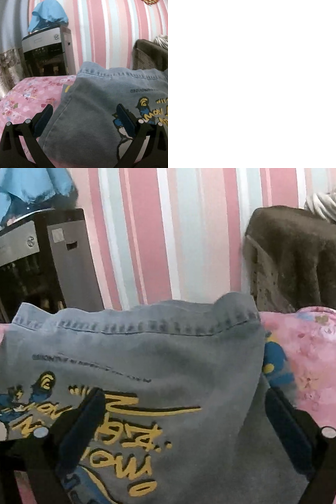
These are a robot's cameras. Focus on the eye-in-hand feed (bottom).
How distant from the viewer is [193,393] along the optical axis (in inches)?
7.36

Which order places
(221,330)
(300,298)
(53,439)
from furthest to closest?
1. (300,298)
2. (221,330)
3. (53,439)

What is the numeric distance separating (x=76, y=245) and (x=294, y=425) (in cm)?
86.4

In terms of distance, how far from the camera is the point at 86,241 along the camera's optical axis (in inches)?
31.44

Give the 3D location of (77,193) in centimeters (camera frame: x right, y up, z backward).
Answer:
(-39.4, 58.5, -69.4)

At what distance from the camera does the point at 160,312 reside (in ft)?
0.846

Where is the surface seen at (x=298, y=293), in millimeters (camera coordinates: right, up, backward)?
(256, 83, -358)

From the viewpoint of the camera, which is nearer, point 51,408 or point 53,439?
point 53,439

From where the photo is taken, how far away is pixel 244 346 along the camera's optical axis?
20.4cm

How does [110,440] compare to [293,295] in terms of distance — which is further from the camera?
[293,295]

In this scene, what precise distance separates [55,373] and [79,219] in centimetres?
74.8

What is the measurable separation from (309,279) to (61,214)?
777 millimetres

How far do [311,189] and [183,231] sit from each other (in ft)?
1.796

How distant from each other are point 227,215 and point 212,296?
0.339 meters

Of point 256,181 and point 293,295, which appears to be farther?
point 256,181

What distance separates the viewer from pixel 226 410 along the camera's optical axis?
16.2 centimetres

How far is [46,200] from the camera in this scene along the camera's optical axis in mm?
551

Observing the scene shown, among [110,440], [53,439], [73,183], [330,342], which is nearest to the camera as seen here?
[53,439]

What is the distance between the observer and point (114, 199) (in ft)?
2.298

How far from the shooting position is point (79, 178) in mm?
658

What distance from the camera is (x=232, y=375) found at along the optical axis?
187 mm

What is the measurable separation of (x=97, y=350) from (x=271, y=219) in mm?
513

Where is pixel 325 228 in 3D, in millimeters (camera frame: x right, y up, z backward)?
(347, 238, -336)
